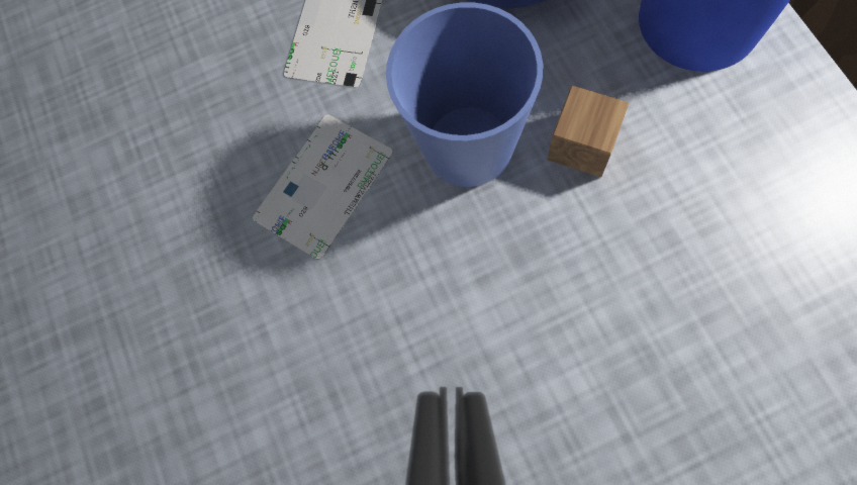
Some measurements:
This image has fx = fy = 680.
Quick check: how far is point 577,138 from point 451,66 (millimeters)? 85 millimetres
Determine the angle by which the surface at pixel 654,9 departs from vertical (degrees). 2°
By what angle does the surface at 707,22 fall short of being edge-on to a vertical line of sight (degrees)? 2°
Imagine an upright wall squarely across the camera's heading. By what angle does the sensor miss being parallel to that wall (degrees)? 72°
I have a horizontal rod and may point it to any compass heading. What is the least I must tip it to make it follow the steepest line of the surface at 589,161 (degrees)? 90°
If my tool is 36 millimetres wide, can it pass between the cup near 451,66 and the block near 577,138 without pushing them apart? no
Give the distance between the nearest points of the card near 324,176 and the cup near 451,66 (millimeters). 21 millimetres
